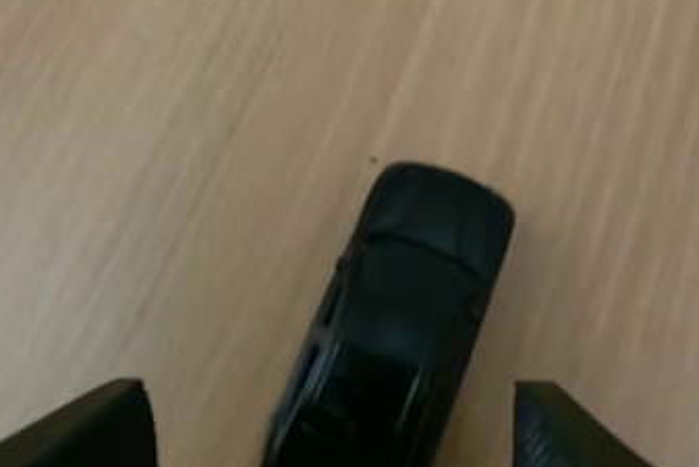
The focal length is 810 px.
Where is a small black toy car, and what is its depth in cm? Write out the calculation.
Pixel: (388, 355)
Edges: (311, 326), (460, 383)
Size in pixels = sqrt((460 - 311)^2 + (383 - 326)^2) = 160 px
Actual size ≈ 2.7 cm
Distance = focal length * actual size / size in pixels = 810 * 2.7 / 160 = 13.7 cm
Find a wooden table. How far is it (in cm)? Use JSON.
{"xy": [5, 3], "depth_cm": 17.2}
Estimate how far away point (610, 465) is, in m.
0.090
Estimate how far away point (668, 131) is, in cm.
16.5
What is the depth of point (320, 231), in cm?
15.9
